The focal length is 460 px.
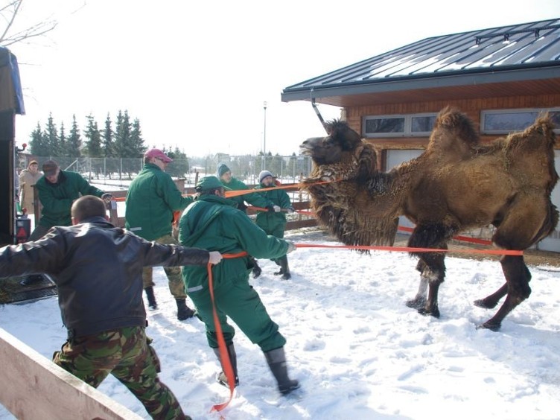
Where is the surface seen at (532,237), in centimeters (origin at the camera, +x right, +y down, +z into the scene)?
(277, 30, 514)

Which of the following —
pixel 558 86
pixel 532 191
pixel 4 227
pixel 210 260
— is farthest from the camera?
pixel 558 86

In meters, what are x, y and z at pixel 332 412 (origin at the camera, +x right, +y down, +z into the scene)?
(0.38, 1.48, 3.38)

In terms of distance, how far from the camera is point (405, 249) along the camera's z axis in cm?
478

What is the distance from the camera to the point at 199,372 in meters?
4.02

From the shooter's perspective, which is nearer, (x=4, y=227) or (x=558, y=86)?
(x=4, y=227)

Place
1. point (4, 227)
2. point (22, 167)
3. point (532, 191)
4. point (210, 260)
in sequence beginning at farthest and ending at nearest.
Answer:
point (22, 167)
point (4, 227)
point (532, 191)
point (210, 260)

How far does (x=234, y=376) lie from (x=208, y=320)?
528 millimetres

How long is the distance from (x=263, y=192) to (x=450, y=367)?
162 inches

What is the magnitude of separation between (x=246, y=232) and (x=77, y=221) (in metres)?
1.20

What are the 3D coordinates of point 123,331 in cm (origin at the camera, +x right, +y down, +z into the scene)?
(-87, 68, 257)

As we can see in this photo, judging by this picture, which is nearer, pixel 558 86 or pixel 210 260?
pixel 210 260

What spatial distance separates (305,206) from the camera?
12918 mm

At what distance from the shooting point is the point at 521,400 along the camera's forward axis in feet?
11.9

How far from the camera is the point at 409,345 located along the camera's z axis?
4.66m

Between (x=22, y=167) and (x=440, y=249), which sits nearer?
(x=440, y=249)

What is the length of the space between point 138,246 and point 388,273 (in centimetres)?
559

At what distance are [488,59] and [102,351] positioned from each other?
27.4ft

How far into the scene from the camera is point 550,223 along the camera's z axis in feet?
17.1

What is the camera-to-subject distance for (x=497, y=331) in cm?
507

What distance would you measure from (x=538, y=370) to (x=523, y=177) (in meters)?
2.03

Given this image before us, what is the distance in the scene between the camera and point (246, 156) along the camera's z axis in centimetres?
2008

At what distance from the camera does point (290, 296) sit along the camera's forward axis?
631 centimetres
